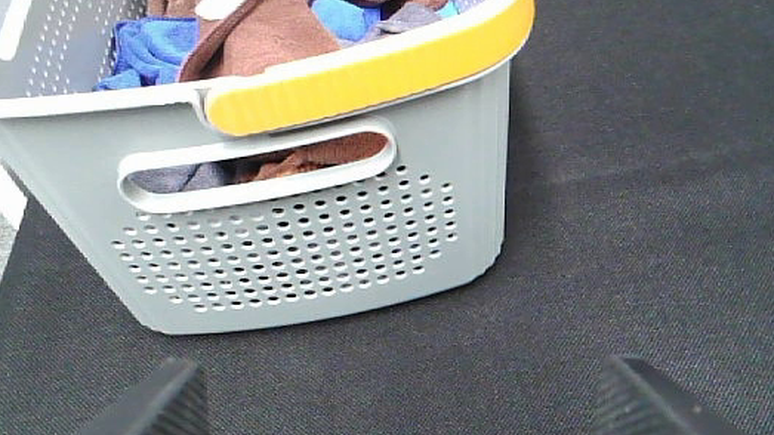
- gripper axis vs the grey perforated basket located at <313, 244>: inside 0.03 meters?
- No
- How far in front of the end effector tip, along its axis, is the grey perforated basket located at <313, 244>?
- Still 22.9 centimeters.
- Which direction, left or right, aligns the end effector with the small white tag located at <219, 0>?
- Left, judging by the image.
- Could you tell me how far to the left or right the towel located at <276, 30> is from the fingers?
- Just about 7.0 centimeters left.
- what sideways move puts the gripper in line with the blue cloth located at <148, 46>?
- 16.1 centimeters left or so.
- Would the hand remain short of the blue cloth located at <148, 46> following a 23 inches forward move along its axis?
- No
